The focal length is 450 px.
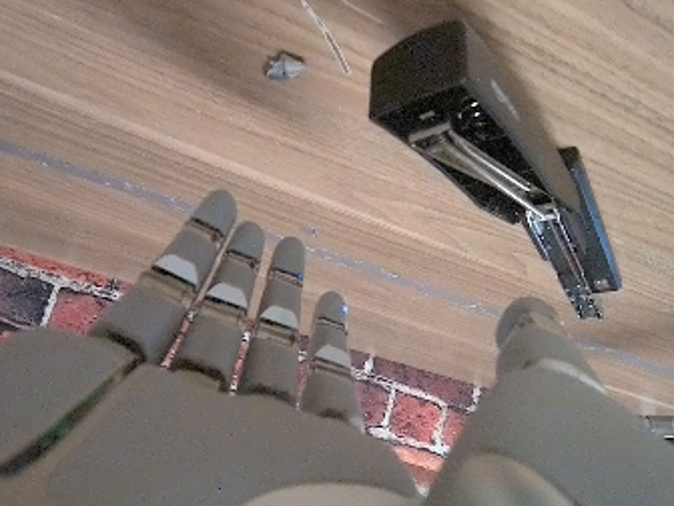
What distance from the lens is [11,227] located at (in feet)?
1.54

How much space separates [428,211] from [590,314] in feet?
0.46

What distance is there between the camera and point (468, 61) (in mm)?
120

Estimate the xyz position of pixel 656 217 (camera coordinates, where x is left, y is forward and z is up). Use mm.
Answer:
(-189, 271, 18)

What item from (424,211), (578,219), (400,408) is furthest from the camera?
(400,408)

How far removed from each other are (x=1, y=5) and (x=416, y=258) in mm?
293

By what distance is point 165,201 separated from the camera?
358 millimetres

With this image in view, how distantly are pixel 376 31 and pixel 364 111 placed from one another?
0.04 m

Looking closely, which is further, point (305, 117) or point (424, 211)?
point (424, 211)

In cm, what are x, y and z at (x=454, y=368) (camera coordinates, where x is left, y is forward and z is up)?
(-17.0, 64.1, -15.7)

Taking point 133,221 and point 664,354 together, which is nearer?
point 133,221

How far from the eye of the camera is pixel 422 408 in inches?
26.91

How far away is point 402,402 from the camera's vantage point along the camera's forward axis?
674 mm

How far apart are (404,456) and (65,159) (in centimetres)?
56.6

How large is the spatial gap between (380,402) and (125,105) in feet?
1.73

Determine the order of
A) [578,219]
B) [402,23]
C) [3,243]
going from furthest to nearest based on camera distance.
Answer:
[3,243], [578,219], [402,23]

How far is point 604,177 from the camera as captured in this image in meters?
0.25

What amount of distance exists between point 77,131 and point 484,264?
306 millimetres

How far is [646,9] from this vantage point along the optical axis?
0.17 m

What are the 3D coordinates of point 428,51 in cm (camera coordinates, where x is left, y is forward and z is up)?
(-2.4, 12.6, 4.9)

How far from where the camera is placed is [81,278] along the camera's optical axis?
55.8 centimetres

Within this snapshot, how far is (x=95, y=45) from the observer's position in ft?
0.76
